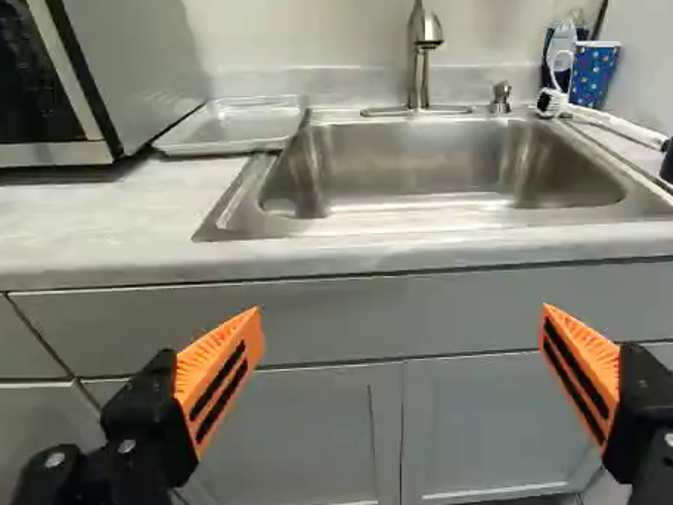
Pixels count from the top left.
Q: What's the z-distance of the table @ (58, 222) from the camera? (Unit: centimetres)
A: 50.1
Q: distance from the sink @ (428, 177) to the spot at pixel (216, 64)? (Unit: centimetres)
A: 55.7
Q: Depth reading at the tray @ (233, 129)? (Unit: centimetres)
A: 72.7
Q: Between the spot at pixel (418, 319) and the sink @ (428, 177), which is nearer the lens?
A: spot at pixel (418, 319)
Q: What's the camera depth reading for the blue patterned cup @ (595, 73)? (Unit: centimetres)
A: 60.9
